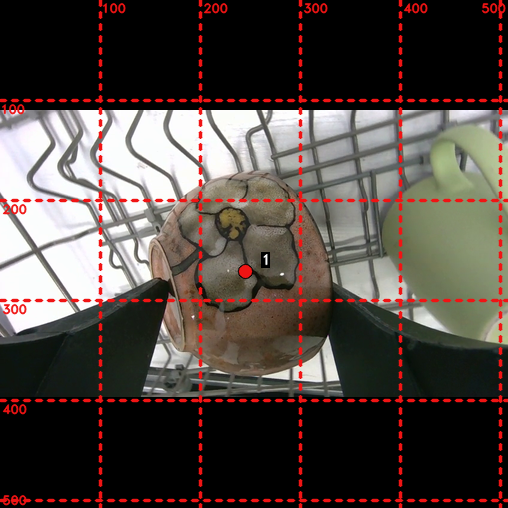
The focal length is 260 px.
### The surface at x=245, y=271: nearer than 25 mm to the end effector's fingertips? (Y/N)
N

